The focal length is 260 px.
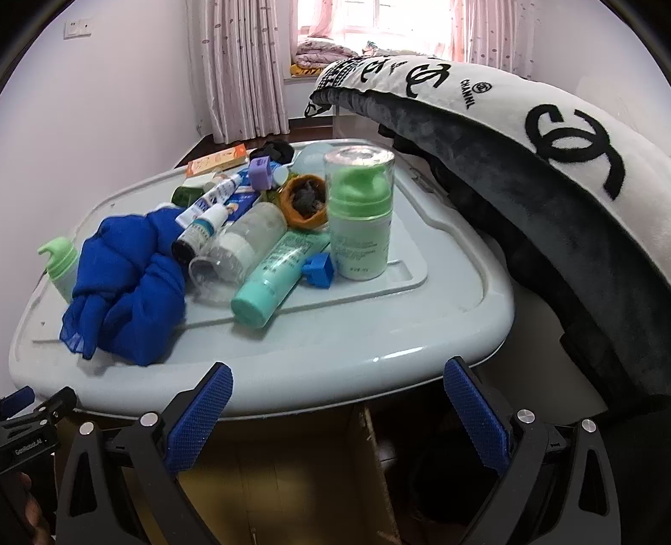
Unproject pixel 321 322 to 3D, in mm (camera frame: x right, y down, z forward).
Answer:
(-10, 35, 182)

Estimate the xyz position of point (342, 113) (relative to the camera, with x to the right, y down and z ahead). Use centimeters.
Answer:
(3.3, -75.6, 108.2)

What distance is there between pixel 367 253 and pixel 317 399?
0.107 meters

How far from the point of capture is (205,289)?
0.642ft

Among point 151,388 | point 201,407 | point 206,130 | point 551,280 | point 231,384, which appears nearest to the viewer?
point 201,407

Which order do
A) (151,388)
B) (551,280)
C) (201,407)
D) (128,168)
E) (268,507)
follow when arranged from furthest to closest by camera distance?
(128,168)
(268,507)
(551,280)
(151,388)
(201,407)

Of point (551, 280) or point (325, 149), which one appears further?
point (325, 149)

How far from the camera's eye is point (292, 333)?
0.176 metres

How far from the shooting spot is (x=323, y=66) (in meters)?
1.477

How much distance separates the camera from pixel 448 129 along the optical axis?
0.260m

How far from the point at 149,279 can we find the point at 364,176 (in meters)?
0.162

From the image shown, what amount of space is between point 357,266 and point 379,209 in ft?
0.158

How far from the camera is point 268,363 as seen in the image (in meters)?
0.156

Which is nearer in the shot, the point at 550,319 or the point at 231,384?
the point at 231,384

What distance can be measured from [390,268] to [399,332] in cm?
6.5

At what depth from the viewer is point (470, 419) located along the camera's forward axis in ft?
0.243

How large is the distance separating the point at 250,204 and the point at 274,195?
0.104ft

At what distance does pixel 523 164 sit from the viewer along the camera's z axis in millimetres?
169

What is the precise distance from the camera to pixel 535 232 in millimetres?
175

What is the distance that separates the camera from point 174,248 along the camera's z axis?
17.2 cm

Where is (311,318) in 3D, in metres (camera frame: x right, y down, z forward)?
(-0.017, 0.033, 0.184)

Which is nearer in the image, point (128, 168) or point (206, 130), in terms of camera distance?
point (128, 168)

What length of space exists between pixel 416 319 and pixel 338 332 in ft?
0.188
